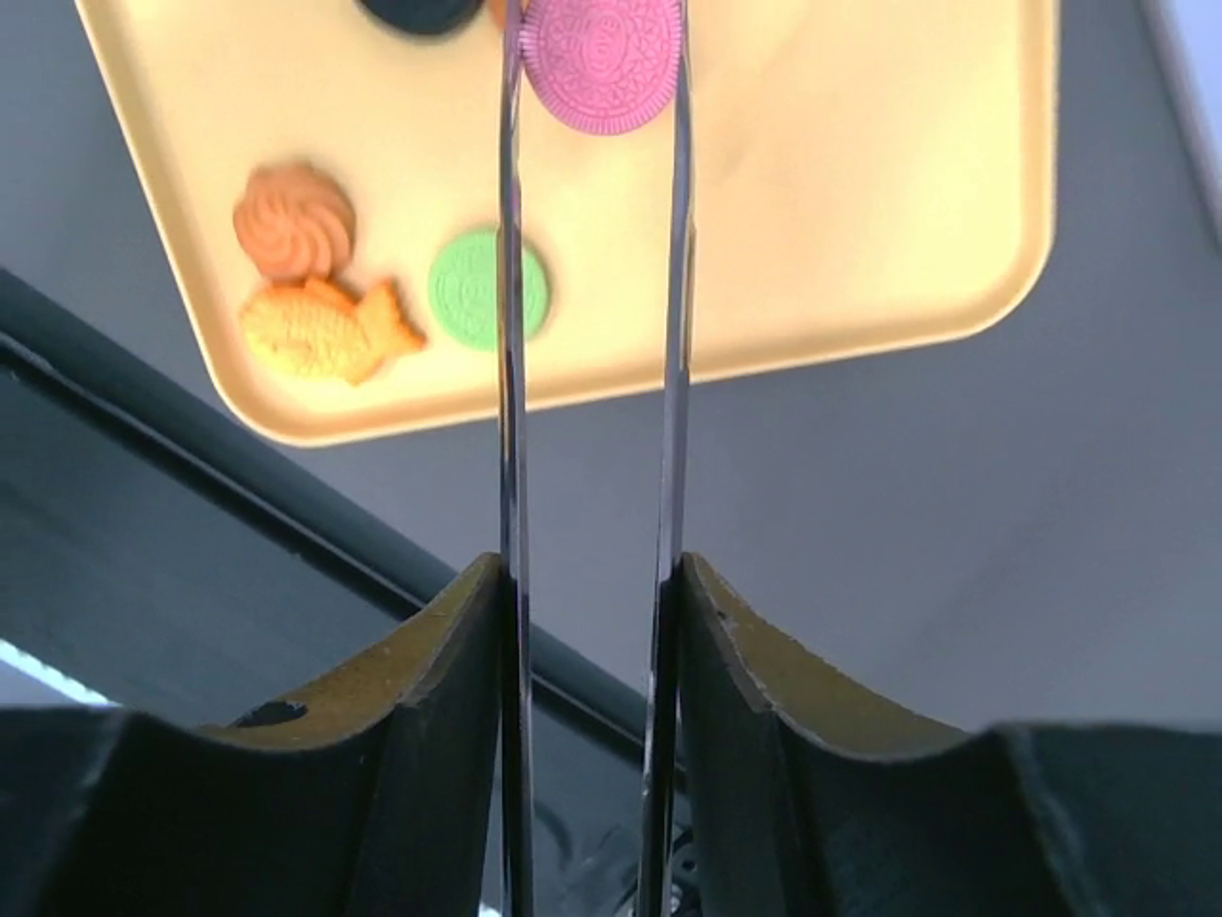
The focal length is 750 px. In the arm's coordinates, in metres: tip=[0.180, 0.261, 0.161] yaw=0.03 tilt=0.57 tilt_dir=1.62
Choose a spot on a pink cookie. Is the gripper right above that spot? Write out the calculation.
Pink cookie: at (600, 56)
Spot straight below the gripper: (602, 402)
Offset right in the image ≈ 0.001 m
Offset up in the image ≈ 0.101 m
Image right, in the arm's axes = (cos(yaw), sin(yaw)) = (cos(0.03), sin(0.03)) = (1.000, 0.030)
Image up, in the arm's axes = (-sin(yaw), cos(yaw)) = (-0.030, 1.000)
Move = offset right * image right + offset up * image up = 0.001 * (1.000, 0.030) + 0.101 * (-0.030, 1.000) = (-0.002, 0.101) m
Target = tip + move = (0.180, 0.261) + (-0.002, 0.101) = (0.178, 0.362) m
Distance to move = sqrt((-0.002)^2 + 0.101^2) = 0.101 m
Lined up (within 0.02 m)? 0.101 >= 0.02, so no
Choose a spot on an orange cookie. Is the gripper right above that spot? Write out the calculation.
Orange cookie: at (294, 220)
Spot straight below the gripper: (602, 402)
Offset right in the image ≈ -0.106 m
Offset up in the image ≈ 0.067 m
Image right, in the arm's axes = (cos(yaw), sin(yaw)) = (cos(0.03), sin(0.03)) = (1.000, 0.030)
Image up, in the arm's axes = (-sin(yaw), cos(yaw)) = (-0.030, 1.000)
Move = offset right * image right + offset up * image up = -0.106 * (1.000, 0.030) + 0.067 * (-0.030, 1.000) = (-0.108, 0.064) m
Target = tip + move = (0.180, 0.261) + (-0.108, 0.064) = (0.072, 0.325) m
Distance to move = sqrt((-0.108)^2 + 0.064^2) = 0.126 m
Lined up (within 0.02 m)? 0.126 >= 0.02, so no
